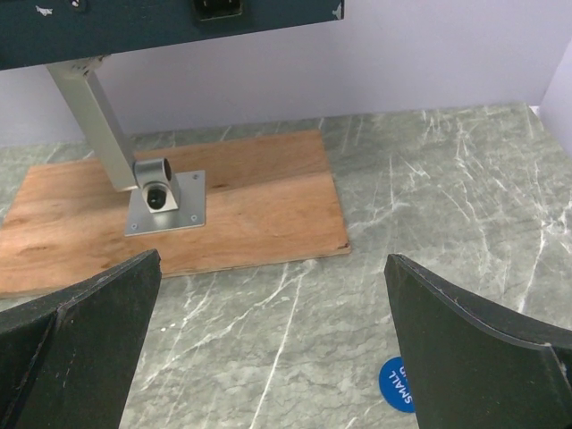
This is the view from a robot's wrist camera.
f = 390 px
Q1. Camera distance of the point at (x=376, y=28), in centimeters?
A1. approximately 52.7 centimeters

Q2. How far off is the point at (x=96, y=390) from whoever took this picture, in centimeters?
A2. approximately 10.2 centimeters

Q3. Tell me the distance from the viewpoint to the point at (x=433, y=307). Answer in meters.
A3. approximately 0.100 meters

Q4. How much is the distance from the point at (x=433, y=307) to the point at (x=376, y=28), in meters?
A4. approximately 0.518 meters

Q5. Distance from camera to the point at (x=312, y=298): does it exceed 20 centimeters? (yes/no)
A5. yes

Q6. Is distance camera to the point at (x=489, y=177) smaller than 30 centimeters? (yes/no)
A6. no

